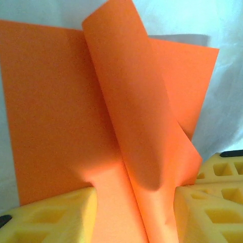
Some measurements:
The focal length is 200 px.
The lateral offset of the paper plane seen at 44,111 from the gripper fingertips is 0.03 metres left.
